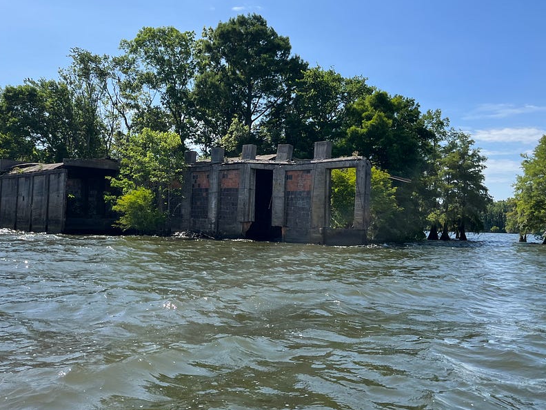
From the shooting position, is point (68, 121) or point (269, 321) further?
point (68, 121)

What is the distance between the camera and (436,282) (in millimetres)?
12040

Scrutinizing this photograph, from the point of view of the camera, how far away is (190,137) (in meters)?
45.5

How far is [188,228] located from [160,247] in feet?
32.1

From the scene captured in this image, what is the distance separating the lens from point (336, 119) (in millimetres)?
42077

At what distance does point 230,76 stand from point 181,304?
123 ft

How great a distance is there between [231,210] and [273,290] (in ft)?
60.6

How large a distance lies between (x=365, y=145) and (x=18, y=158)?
100.0ft

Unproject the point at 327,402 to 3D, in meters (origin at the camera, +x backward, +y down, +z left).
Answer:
(-4.09, 1.62, -0.44)

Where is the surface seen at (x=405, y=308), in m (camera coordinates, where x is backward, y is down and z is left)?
(-8.32, 1.73, -2.22)

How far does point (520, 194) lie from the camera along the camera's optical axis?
41.5 meters

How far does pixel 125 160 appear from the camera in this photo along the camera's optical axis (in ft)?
93.6

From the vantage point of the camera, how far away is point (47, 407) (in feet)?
12.2

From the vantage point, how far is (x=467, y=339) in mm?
6407

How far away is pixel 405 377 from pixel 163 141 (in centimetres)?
2568

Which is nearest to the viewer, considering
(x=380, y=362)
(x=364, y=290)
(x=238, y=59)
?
(x=380, y=362)

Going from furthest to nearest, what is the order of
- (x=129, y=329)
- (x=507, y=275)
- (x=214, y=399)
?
1. (x=507, y=275)
2. (x=129, y=329)
3. (x=214, y=399)

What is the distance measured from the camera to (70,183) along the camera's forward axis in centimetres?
3624

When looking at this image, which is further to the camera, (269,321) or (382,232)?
(382,232)

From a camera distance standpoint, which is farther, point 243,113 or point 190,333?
point 243,113

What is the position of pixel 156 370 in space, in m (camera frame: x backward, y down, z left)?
(-4.68, 1.59, 1.13)

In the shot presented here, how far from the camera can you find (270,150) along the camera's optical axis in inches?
1658

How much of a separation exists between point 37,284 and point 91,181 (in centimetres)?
2946
